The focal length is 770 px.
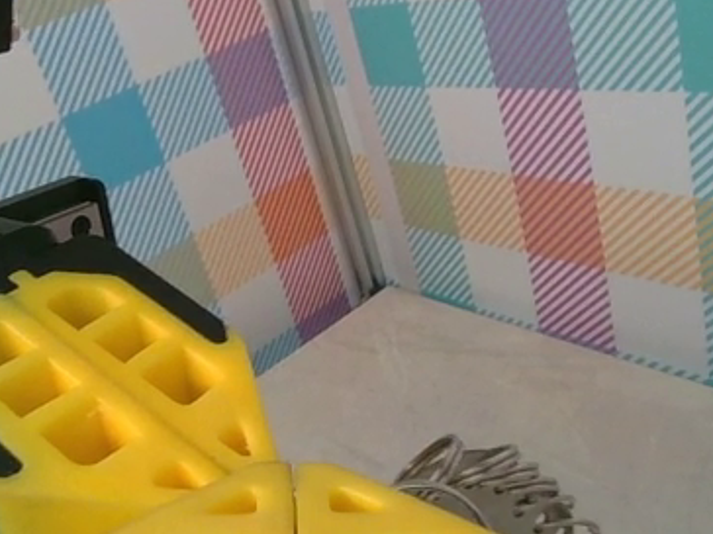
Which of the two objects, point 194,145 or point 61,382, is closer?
point 61,382

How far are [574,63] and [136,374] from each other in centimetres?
59.5

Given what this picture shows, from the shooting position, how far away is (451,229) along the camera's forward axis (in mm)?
865

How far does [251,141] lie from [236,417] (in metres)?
0.77

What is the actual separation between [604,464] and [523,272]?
23.3 centimetres

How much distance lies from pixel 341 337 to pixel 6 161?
1.340ft

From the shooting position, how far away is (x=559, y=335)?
2.685ft

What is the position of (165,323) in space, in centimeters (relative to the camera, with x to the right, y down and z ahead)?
(-3.3, 1.0, 13.2)

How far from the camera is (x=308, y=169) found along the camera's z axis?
93.0cm

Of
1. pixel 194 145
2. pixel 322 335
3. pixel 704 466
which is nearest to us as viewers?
pixel 704 466

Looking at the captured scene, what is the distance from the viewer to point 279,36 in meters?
0.86

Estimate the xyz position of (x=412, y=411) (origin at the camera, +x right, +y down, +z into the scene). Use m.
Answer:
(0.051, 0.136, 0.746)

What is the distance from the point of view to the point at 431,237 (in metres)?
0.89

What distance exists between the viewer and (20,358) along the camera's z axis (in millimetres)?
117

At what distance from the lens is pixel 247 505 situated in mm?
82

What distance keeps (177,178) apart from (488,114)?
33.1 cm

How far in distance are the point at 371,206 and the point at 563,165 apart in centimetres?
29.7

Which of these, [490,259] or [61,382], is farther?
[490,259]

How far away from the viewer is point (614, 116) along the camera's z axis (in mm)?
643

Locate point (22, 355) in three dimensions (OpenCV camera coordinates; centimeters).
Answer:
(-5.2, 1.4, 11.7)

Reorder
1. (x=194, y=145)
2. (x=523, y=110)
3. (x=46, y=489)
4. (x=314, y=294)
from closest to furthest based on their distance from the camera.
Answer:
(x=46, y=489), (x=523, y=110), (x=194, y=145), (x=314, y=294)

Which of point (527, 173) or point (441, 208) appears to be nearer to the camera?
point (527, 173)

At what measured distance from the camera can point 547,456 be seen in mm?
657
